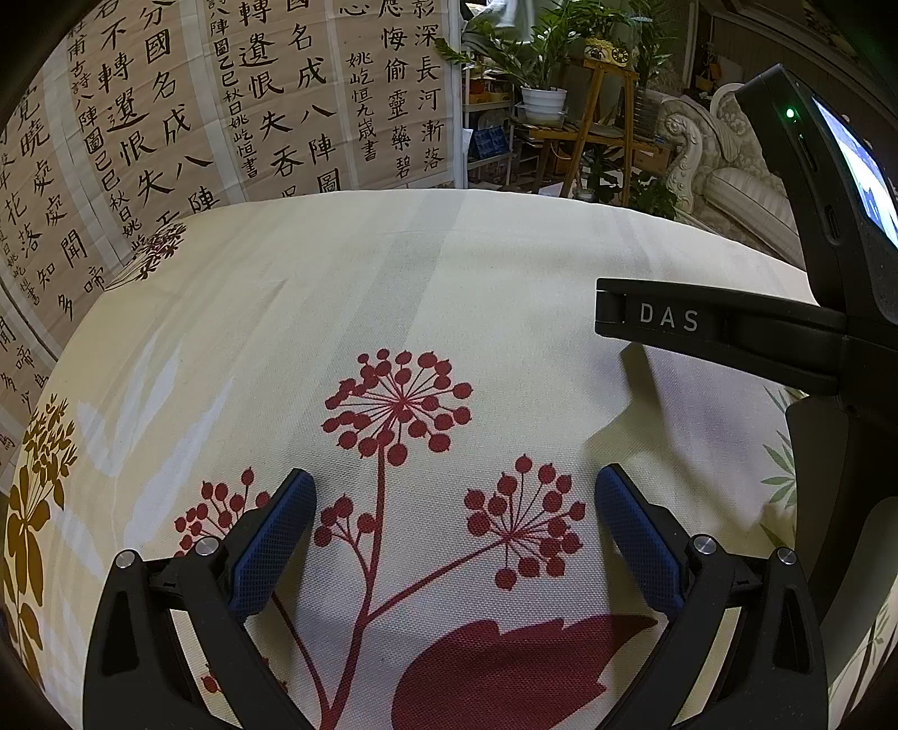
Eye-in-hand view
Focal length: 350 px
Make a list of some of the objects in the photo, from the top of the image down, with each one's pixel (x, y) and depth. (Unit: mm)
1. white flower pot: [541, 106]; 825 mm
2. green potted plant: [601, 164]; 1025 mm
3. green potted plant: [650, 194]; 1077 mm

